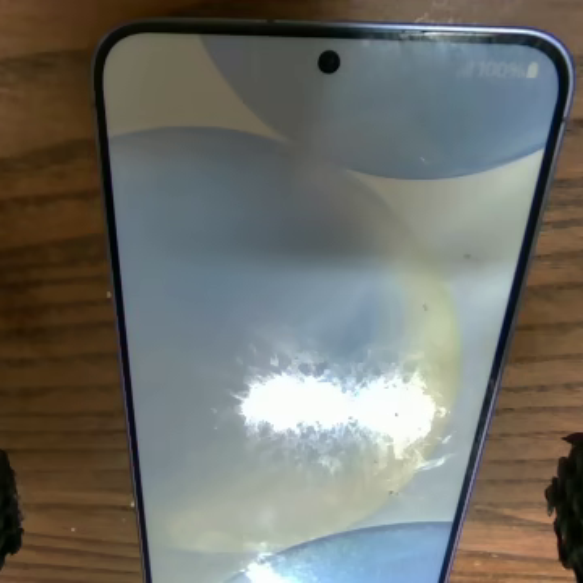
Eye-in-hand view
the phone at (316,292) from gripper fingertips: 3.5 centimeters
